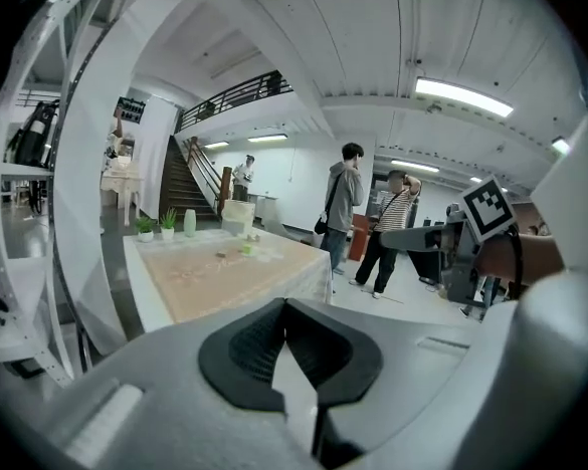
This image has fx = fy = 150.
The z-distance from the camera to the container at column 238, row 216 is 0.77 m.
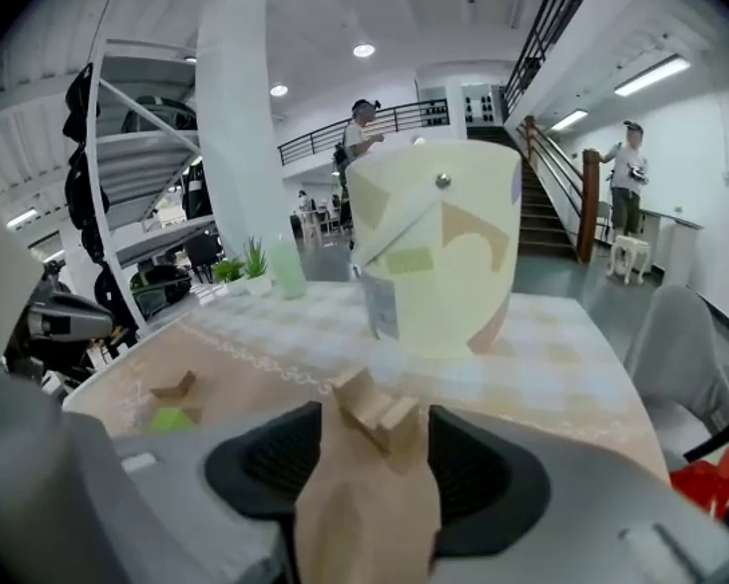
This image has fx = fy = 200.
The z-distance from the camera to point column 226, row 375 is 0.21 m.
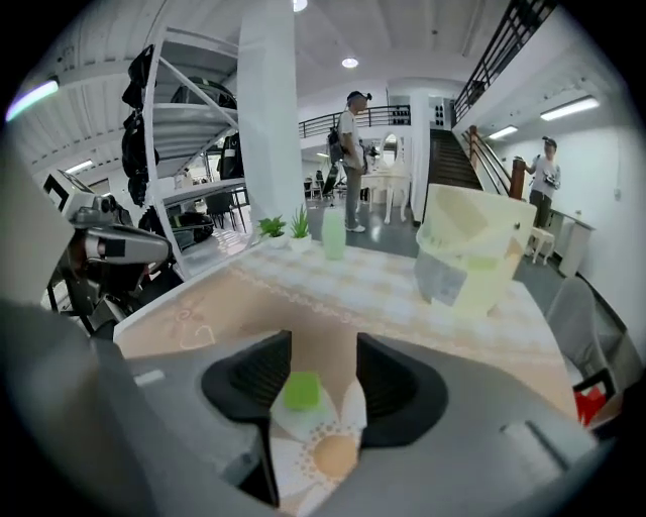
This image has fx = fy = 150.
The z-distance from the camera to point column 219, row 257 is 0.78 m.
